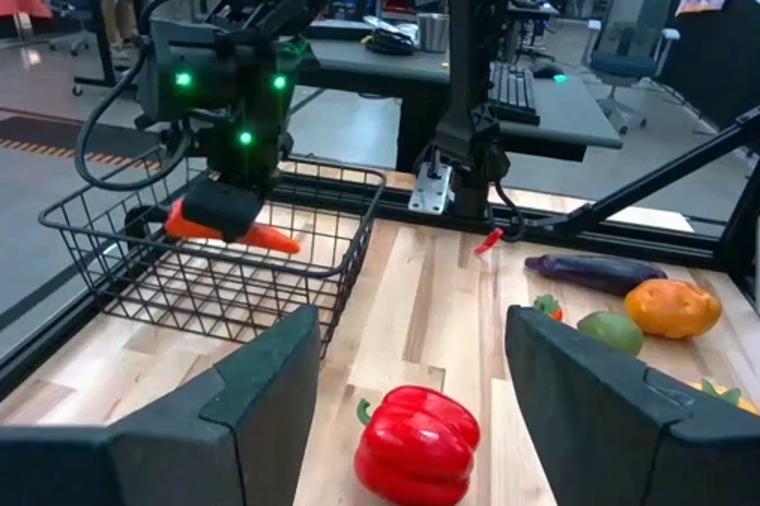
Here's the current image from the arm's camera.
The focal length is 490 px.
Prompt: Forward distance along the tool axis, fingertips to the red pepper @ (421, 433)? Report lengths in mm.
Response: 165 mm

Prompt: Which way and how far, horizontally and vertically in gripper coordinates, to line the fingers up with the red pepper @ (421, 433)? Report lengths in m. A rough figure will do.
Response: Right 0.02 m; down 0.18 m

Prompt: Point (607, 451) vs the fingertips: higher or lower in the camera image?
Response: Lower

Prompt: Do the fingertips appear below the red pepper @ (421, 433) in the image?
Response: No

